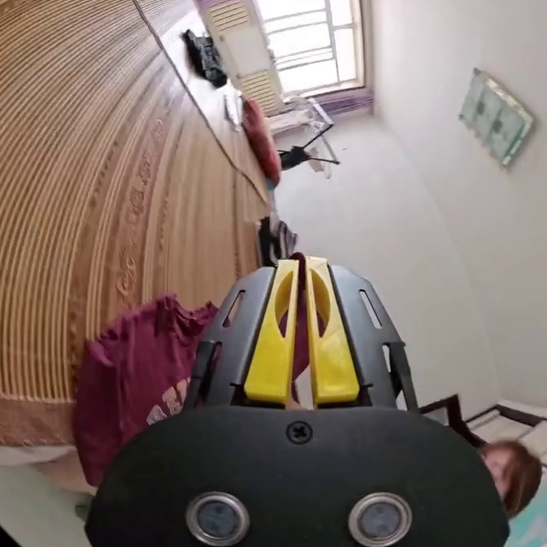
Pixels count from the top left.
(1) How far back from the lens is the point at 378,267 in metres? No need to be exact.
Solution: Approximately 3.3 m.
(2) How far back from the lens is the point at 264,168 in metres? No need to be exact.
Solution: Approximately 1.8 m.
(3) How far back from the lens is the point at 150,114 in metres? No need to be exact.
Solution: Approximately 0.6 m.
(4) How far back from the lens is the point at 118,296 in metres? No need to be exact.
Solution: Approximately 0.4 m.
(5) How far back from the lens is the point at 465,321 in metres? No need to be exact.
Solution: Approximately 2.6 m.
(6) How far back from the lens is the point at 427,310 in metres? No need to be exact.
Solution: Approximately 2.9 m.
(7) Estimate the distance from the camera to the point at 201,59. In metres, please. No need to be exact.
Solution: That's 0.9 m.
(8) How far from the point at 378,267 is the point at 150,114 in metres? No need to be exact.
Solution: 3.4 m
